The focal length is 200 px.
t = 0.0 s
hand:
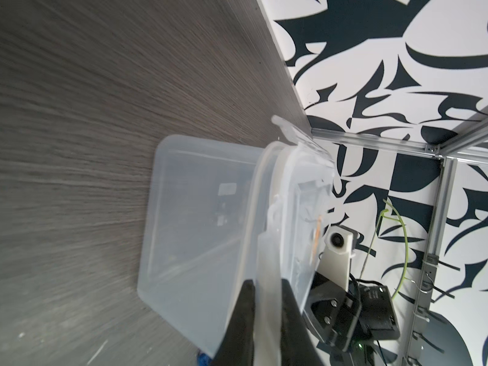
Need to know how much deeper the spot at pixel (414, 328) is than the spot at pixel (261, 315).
Something like 0.539 m.
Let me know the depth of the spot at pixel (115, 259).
Somewhere near 0.152 m.
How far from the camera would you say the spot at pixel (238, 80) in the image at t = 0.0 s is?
0.240 m from the camera.
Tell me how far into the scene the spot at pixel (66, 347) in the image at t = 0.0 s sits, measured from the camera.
Roughly 0.136 m from the viewpoint.
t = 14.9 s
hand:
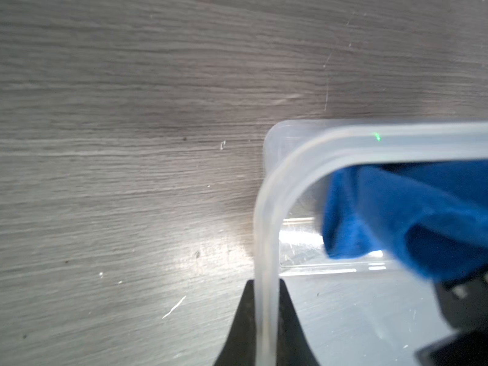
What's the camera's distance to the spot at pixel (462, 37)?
About 0.152 m.
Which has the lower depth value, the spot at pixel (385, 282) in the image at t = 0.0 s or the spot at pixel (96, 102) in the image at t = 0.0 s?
The spot at pixel (96, 102) in the image at t = 0.0 s, it seems.
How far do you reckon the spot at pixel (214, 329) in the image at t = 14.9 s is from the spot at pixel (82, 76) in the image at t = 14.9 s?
~0.189 m
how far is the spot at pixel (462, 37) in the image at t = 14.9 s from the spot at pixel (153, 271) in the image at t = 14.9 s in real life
Looks like 0.299 m.
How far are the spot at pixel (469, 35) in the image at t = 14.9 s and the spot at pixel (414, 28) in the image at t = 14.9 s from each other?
roughly 0.064 m
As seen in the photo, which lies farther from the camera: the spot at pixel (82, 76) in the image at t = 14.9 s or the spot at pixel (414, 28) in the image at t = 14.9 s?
The spot at pixel (414, 28) in the image at t = 14.9 s is deeper.
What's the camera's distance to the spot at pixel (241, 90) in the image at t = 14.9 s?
Depth: 0.126 m.
